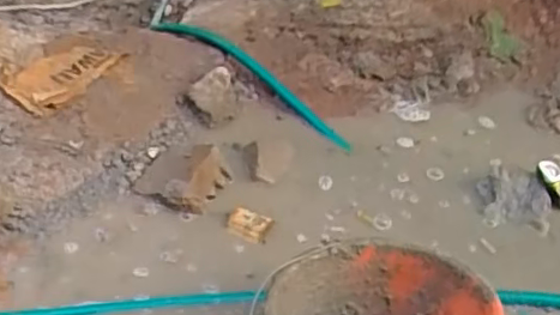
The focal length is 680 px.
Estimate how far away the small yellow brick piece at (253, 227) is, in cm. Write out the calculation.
Opposite edges: (226, 217), (268, 233)
Actual size ≈ 6.3 cm
Size in the image = √((268 − 226)² + (233 − 217)²) = 45 px
Distance from the camera = focal length × actual size / size in the image = 680 × 6.3 / 45 = 95.2 cm
